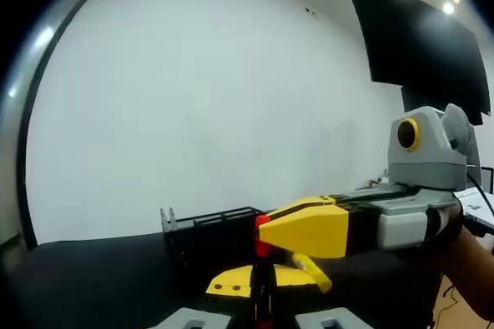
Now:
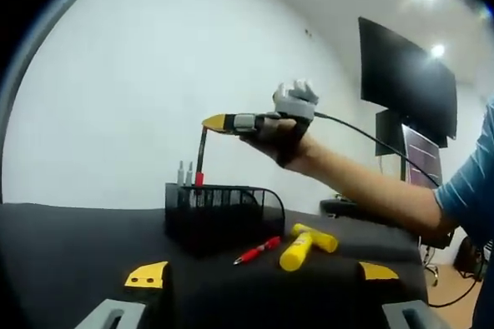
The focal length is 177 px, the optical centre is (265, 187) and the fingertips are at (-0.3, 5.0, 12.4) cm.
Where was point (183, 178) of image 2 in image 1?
[166, 225]
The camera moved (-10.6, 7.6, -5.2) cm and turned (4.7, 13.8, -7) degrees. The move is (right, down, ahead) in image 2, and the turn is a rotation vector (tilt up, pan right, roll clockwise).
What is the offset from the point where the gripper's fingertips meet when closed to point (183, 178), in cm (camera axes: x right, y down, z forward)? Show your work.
Same point in image 1: (166, 225)
Lens distortion: too large to triangulate
Depth by eye: about 27.1 cm
Right of the camera: about -13.7 cm
Down from the camera: about -1.5 cm
From the fingertips = (right, down, depth) - fingertips = (-13.7, -1.5, 27.1) - (-0.3, 5.0, 12.4) = (-13.4, -6.5, 14.7) cm
Between the fingers? no
